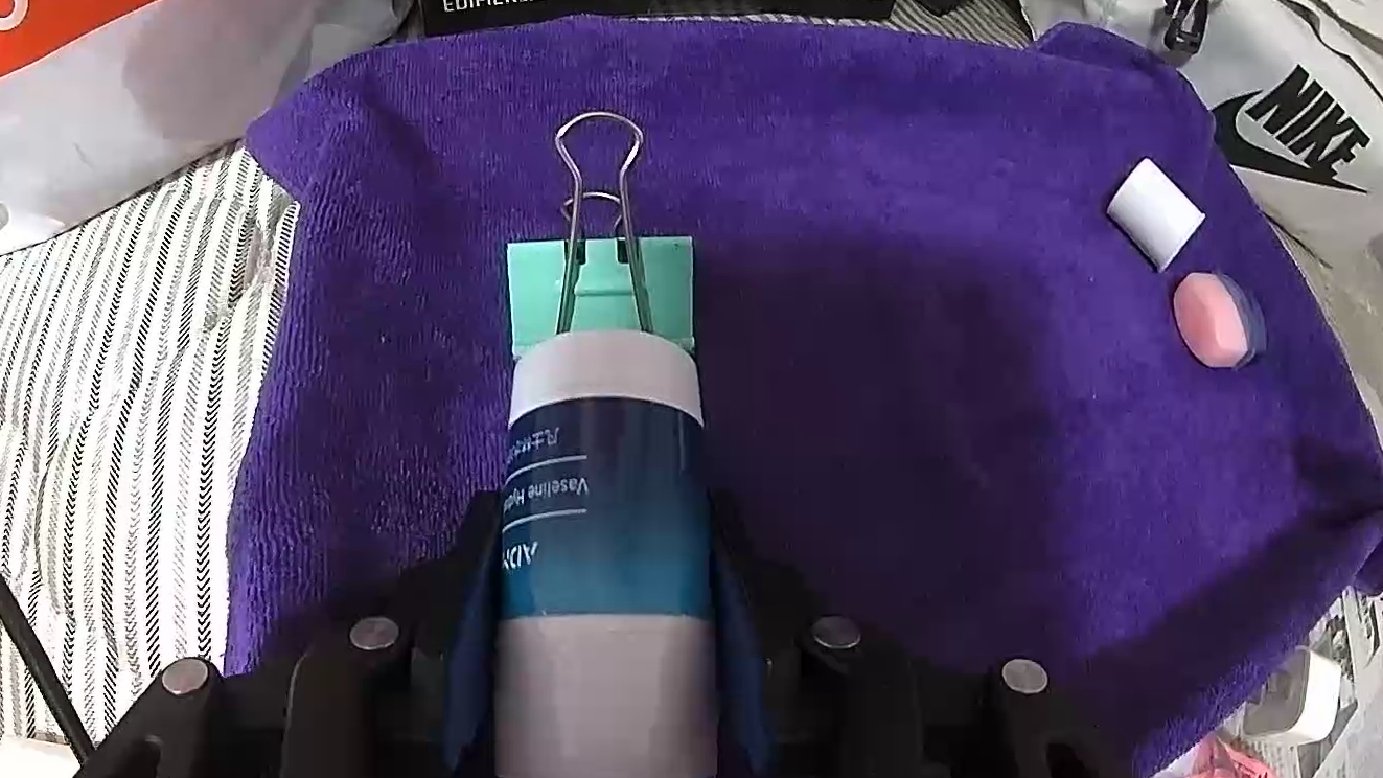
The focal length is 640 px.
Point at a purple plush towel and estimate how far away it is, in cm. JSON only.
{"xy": [965, 417], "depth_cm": 13.8}
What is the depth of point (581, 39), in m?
0.165
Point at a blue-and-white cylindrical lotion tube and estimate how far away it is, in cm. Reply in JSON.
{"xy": [604, 625], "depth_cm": 8.3}
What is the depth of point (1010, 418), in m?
0.138
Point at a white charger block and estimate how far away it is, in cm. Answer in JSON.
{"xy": [1138, 200], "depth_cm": 16.0}
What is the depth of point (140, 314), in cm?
15.9
